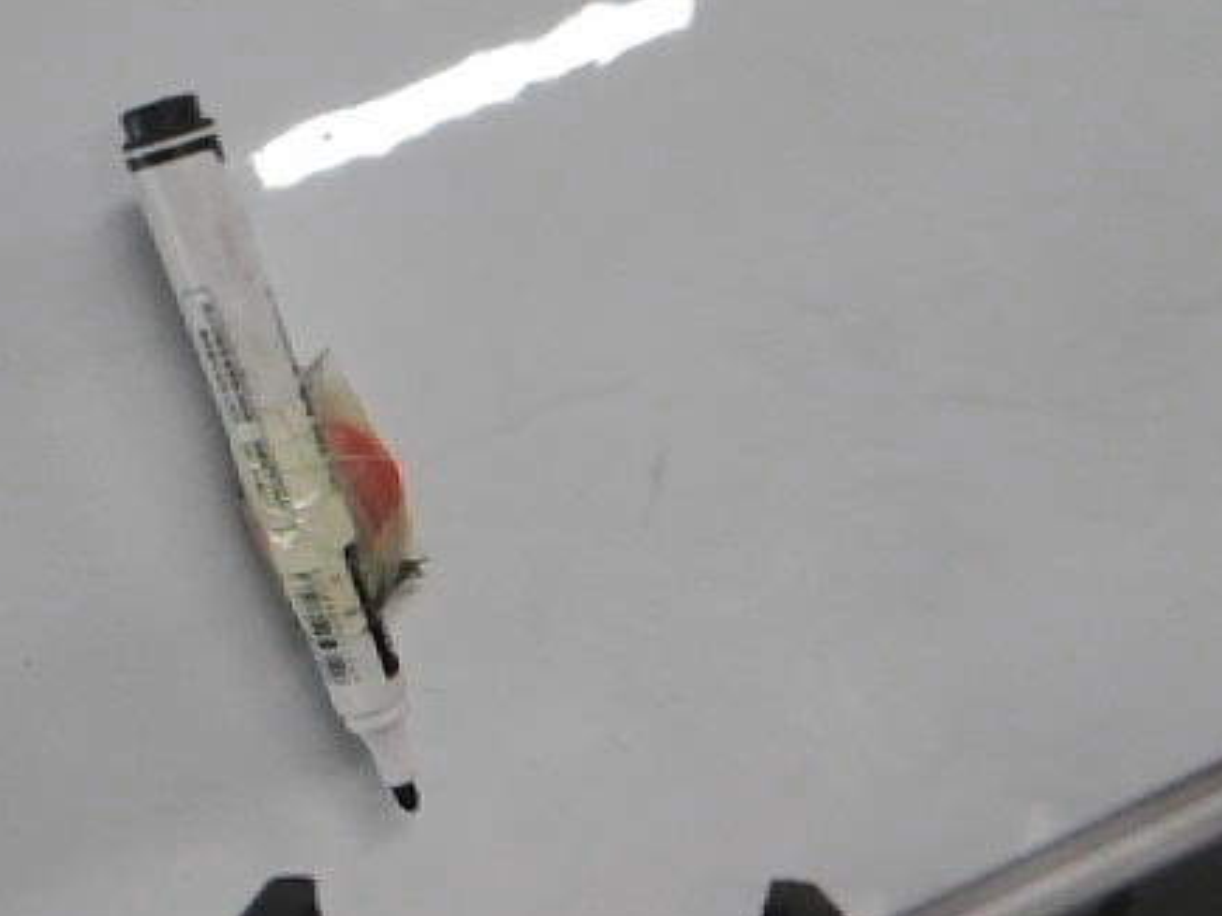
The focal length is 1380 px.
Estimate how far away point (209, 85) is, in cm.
24.7
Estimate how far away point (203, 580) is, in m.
0.27
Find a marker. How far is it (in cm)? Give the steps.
Pixel: (195, 217)
Endpoints: (154, 101), (402, 806)
Span in pixels = √((402 - 154)² + (806 - 101)²) = 747 px
Actual span ≈ 13.5 cm
Depth = focal length × actual span / span in pixels = 1380 × 13.5 / 747 = 24.9 cm
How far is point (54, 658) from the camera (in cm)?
26.6
